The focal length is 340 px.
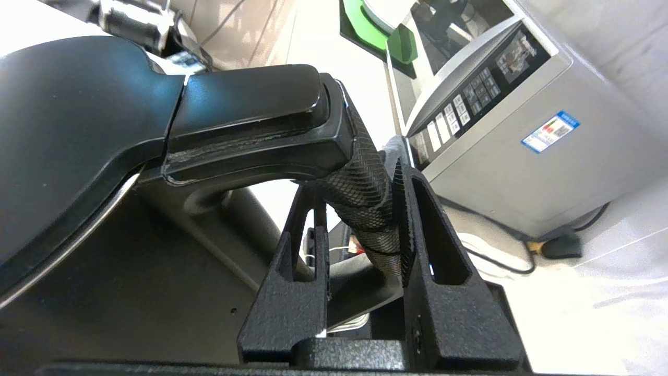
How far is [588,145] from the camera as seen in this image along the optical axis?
48.3cm

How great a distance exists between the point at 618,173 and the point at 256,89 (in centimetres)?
64.4

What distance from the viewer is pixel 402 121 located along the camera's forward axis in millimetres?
642

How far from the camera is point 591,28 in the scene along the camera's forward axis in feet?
2.425

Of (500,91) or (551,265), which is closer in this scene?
(500,91)

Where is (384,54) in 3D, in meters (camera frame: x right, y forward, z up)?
(0.124, 0.849, 0.342)

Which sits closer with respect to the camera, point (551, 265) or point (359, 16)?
point (551, 265)

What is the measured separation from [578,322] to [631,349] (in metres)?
0.080

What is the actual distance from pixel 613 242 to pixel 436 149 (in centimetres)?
36.5

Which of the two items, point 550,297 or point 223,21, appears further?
point 223,21

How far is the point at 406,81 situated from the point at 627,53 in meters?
0.429

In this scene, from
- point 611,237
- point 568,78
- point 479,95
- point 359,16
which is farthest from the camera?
point 359,16

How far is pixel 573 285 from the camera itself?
63.2 cm

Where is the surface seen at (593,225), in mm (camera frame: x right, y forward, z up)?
(478, 614, -67)

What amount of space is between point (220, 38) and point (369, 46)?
910mm

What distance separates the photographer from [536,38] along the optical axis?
420 mm

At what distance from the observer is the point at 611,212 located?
1.939 feet

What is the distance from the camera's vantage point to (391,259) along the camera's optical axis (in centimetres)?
12.4

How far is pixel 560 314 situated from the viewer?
600 mm

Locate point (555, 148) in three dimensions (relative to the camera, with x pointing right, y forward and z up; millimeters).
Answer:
(324, 489, 61)

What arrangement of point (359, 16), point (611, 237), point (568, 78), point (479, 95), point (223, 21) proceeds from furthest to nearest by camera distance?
point (223, 21) > point (359, 16) > point (611, 237) > point (479, 95) > point (568, 78)

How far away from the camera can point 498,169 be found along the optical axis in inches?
20.78

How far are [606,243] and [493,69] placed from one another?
388 mm
